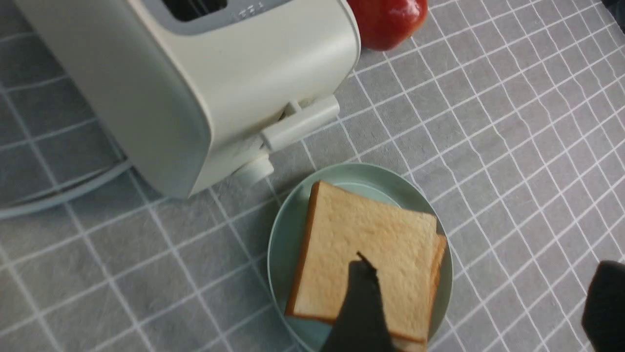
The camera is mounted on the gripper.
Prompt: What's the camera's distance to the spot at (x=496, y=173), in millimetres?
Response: Roughly 507 millimetres.

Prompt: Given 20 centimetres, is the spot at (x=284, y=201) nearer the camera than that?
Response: No.

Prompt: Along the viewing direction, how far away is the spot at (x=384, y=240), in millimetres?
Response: Around 377 millimetres.

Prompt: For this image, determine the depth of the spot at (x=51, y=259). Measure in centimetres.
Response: About 30.5 centimetres from the camera.

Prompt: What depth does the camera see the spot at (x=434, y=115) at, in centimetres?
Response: The depth is 48.7 centimetres.

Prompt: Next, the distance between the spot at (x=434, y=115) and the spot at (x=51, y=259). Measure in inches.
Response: It's about 15.1 inches.

